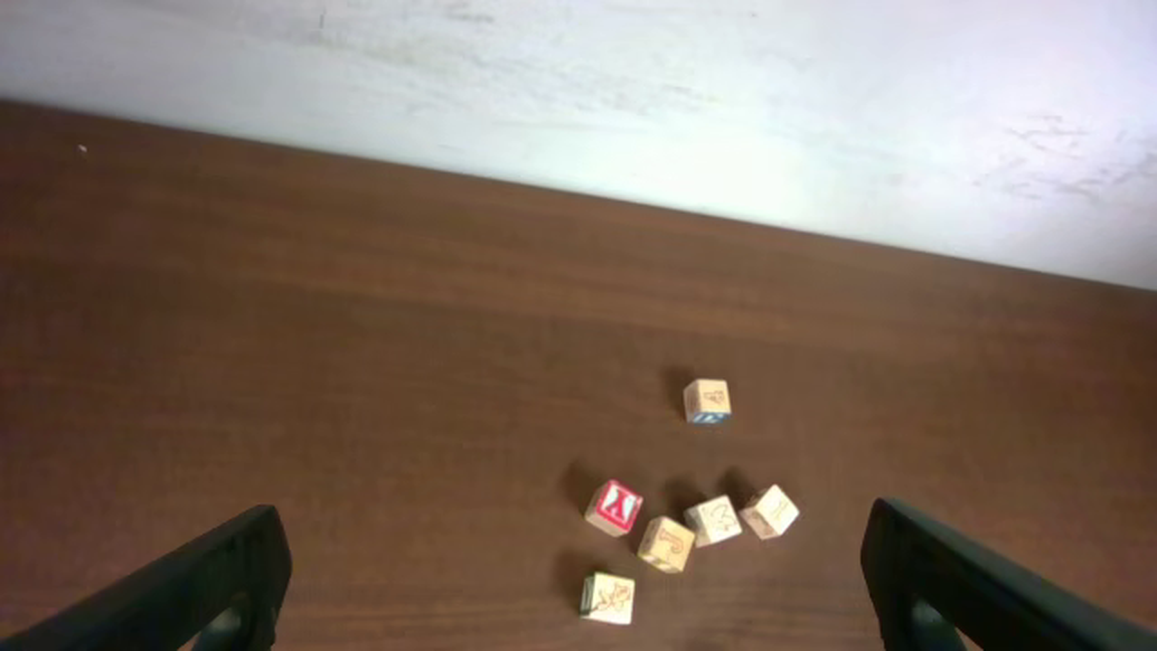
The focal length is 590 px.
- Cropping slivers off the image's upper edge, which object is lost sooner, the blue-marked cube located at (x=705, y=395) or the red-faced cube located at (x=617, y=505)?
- the blue-marked cube
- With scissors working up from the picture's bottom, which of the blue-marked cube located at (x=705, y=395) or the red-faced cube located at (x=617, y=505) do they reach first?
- the red-faced cube
